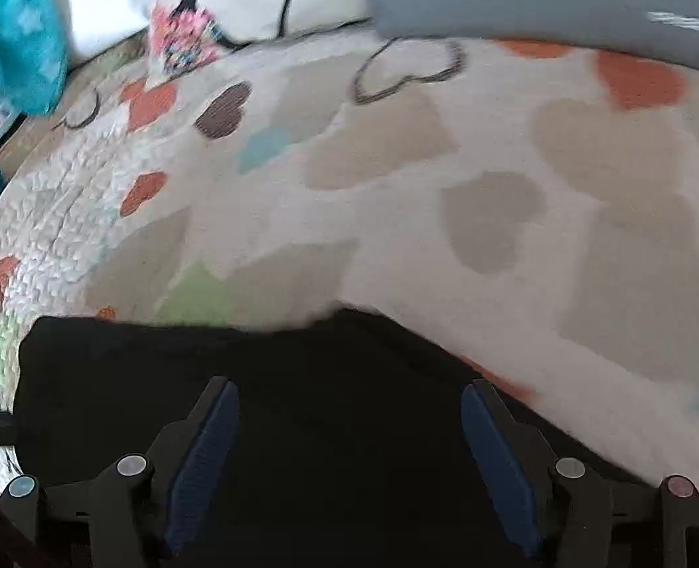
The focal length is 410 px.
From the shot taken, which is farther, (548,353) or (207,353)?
(207,353)

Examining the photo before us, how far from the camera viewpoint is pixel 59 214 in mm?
414

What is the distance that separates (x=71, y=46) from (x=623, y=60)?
2.680 ft

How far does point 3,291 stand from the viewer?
0.377 meters

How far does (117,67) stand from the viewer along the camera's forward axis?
0.568 meters

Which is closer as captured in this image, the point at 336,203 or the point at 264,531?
the point at 264,531

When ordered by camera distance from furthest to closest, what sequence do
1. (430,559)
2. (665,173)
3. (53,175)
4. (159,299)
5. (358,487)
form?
(53,175)
(159,299)
(665,173)
(358,487)
(430,559)

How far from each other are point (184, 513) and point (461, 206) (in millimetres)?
212

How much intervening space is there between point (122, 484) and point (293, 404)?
13.1cm

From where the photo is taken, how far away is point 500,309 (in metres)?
0.196

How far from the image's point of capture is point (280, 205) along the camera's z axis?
0.291m

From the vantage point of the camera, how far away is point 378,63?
34.5cm

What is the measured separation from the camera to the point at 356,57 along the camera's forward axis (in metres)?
0.364

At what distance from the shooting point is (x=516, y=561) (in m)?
0.130

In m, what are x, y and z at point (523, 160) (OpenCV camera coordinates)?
(0.110, -0.078, 0.235)

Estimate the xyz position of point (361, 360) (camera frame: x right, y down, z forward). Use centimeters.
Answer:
(0.6, 3.7, 19.5)

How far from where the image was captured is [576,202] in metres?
0.210

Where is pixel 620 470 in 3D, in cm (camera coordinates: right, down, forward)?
(11.7, 8.1, 13.4)

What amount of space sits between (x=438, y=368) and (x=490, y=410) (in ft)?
0.283

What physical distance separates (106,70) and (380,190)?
63.6 centimetres

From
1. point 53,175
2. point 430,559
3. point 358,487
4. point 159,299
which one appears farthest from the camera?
point 53,175

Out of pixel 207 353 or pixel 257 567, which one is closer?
pixel 257 567

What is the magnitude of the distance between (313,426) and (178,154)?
336 mm
